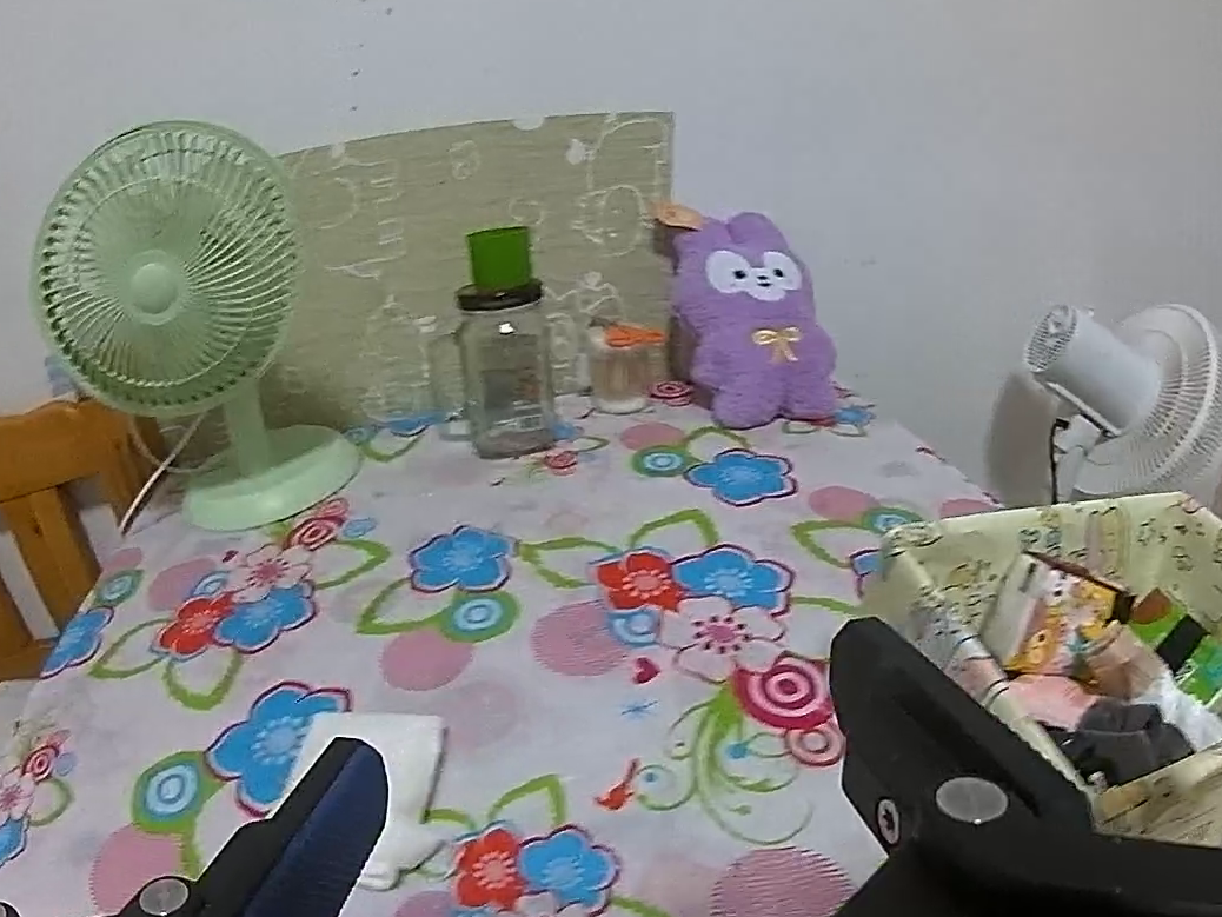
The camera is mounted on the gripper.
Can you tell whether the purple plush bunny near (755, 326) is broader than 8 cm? Yes.
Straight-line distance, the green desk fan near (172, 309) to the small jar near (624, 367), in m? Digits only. 0.398
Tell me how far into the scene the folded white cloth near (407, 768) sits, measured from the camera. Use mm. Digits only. 286
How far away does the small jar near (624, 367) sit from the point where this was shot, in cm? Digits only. 65.5
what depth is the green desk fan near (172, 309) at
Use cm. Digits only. 38.0
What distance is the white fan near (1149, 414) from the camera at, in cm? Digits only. 69.9
